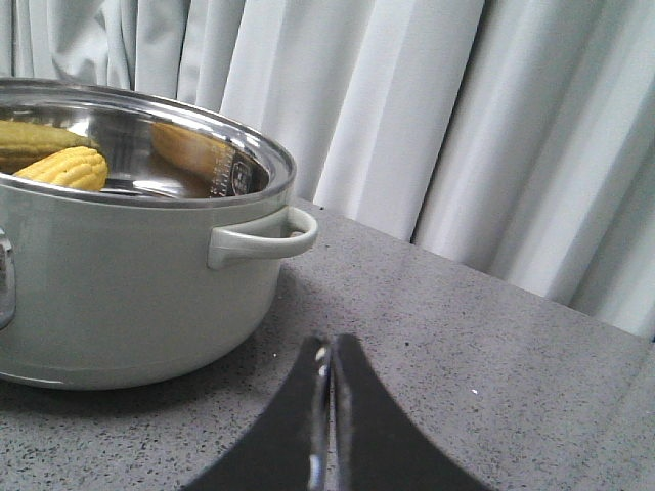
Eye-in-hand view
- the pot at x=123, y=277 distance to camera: 253 mm
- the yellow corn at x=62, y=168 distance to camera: 351 mm
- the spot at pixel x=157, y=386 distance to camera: 322 mm
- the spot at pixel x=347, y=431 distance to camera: 77 mm
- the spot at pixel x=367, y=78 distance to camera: 619 mm
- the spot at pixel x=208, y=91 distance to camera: 739 mm
